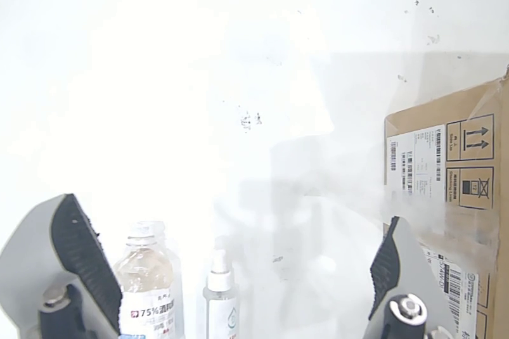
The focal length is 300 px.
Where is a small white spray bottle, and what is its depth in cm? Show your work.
Position in the image: (219, 293)
Edge pixels: (205, 311), (238, 311)
Apparent size = 238 − 205 = 33 px
Real size ≈ 3.7 cm
Depth = focal length × real size ÷ apparent size = 300 × 3.7 ÷ 33 = 33.6 cm
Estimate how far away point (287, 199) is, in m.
0.360
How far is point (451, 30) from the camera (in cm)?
35.4
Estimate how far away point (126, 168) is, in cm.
34.2
